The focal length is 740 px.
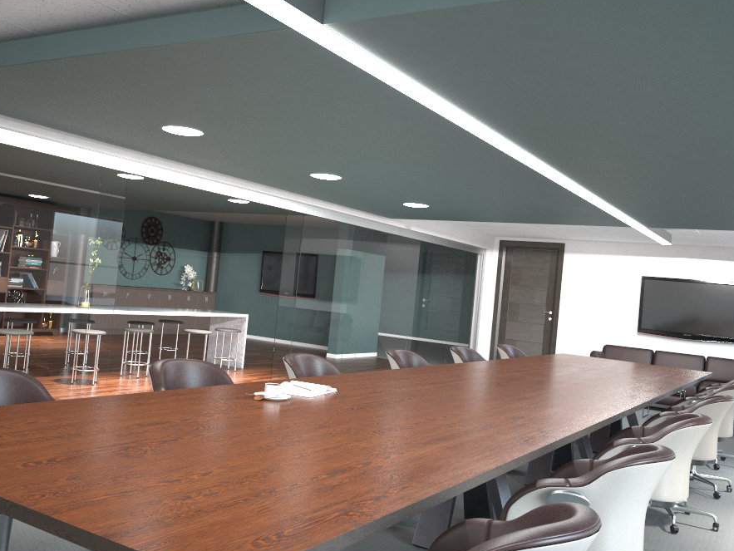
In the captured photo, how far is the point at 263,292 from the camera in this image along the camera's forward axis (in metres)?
14.0

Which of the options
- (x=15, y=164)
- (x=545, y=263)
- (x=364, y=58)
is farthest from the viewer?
(x=545, y=263)

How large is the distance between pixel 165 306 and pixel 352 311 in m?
5.97

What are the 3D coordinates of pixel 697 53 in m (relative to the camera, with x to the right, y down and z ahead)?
(1.07, -0.72, 2.41)

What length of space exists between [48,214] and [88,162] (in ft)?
1.60

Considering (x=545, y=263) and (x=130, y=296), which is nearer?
(x=545, y=263)

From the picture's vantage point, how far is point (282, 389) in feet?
10.1

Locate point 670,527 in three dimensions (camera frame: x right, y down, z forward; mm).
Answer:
(1664, 1382, 4106)

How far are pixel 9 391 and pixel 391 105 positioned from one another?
2012mm

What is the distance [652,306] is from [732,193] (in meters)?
5.83

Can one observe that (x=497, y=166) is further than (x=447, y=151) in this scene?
Yes

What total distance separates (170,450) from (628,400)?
2.84 m

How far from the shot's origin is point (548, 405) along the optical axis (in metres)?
3.52

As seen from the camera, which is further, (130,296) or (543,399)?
(130,296)

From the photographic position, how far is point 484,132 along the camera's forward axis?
12.3 feet

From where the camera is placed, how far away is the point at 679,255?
34.2 ft

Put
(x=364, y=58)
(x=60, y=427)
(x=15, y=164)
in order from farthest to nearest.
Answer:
(x=15, y=164), (x=364, y=58), (x=60, y=427)

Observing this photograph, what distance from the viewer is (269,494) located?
1613mm

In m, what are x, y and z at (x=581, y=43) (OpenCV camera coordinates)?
(0.70, -0.75, 2.41)

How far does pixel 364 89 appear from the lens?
10.4 ft

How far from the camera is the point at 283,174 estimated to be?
5.94 m

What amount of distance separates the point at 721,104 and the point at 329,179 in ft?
11.6

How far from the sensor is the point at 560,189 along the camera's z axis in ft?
17.9
